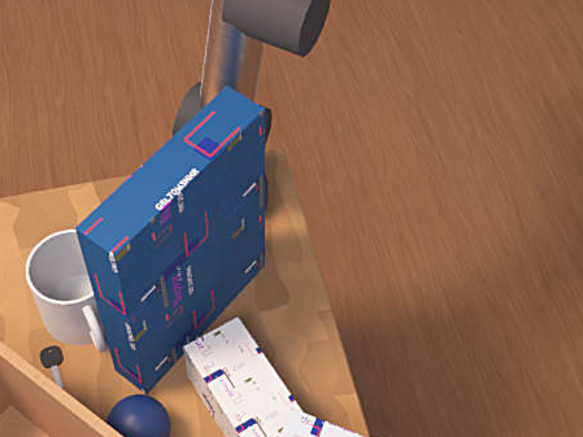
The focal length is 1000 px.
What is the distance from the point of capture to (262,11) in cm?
95.9

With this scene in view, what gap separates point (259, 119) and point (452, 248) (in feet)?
3.502

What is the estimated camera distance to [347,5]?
228.8 centimetres

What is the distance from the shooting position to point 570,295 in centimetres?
188.2

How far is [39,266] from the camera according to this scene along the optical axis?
42.76 inches

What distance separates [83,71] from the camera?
215.8cm

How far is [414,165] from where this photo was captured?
203.9 centimetres

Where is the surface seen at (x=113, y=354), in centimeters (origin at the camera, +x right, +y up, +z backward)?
(-18.8, -14.4, -105.1)

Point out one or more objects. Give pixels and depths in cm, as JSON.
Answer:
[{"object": "box", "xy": [240, 392], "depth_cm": 100.4}, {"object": "mug", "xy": [65, 282], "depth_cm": 114.7}, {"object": "ball", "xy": [142, 423], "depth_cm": 99.2}]

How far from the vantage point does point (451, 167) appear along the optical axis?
80.24 inches

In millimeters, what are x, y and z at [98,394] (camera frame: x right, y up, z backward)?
(-209, -191, -1077)

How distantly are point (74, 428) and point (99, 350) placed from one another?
0.139 meters

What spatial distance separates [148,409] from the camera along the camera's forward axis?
1.002m
